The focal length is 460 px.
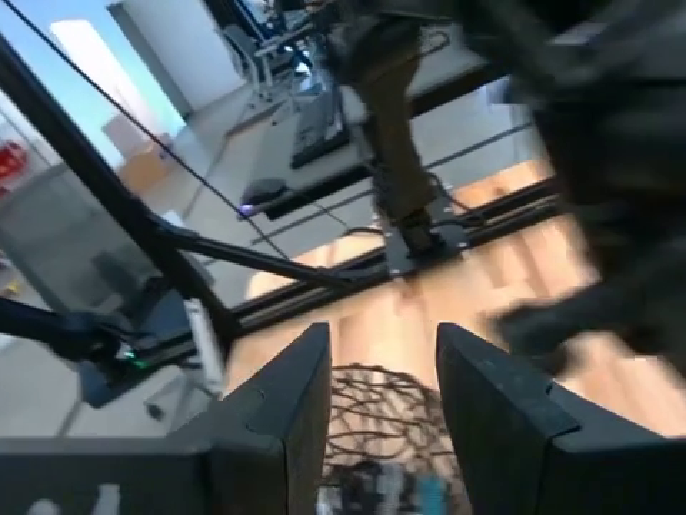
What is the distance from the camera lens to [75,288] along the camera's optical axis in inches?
68.32

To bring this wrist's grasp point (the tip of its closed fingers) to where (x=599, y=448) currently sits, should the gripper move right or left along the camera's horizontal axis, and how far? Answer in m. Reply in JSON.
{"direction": "right", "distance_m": 0.018}

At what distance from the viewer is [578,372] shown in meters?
0.47

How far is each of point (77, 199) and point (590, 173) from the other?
6.244 feet

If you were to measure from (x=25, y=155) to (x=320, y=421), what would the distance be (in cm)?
535.9

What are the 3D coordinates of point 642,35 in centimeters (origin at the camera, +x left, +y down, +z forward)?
(-10.9, -8.1, 16.7)

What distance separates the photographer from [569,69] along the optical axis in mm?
174

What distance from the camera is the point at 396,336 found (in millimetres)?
632

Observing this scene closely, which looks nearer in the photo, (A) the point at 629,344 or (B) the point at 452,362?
(B) the point at 452,362

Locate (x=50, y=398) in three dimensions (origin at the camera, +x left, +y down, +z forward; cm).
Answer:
(172.3, 83.1, 270.9)

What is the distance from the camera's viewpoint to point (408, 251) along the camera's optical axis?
28.86 inches

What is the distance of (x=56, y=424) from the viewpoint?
97.06 inches

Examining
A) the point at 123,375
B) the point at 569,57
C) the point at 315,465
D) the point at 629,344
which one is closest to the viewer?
the point at 315,465

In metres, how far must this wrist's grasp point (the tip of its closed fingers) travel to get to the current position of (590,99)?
0.14

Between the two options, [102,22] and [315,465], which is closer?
[315,465]

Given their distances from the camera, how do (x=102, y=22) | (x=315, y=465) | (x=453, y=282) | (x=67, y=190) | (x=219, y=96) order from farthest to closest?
(x=219, y=96)
(x=102, y=22)
(x=67, y=190)
(x=453, y=282)
(x=315, y=465)

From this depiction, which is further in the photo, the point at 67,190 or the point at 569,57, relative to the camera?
the point at 67,190

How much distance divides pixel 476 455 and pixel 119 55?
576.2 centimetres

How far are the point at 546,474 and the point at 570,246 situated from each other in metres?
0.62

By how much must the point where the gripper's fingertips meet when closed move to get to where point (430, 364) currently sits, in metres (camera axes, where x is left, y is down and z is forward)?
(-0.097, 0.112, 0.461)

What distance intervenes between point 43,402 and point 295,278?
275.2 centimetres

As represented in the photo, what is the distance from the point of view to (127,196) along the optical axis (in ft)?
2.07

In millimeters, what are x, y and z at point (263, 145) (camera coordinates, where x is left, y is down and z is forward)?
(230, -326, 1350)

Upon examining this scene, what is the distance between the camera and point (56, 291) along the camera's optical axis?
1697mm

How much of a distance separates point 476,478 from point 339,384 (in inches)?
21.10

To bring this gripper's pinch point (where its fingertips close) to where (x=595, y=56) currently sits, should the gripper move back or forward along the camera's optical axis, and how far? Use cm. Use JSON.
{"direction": "forward", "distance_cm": 6.3}

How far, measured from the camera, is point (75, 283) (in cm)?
173.6
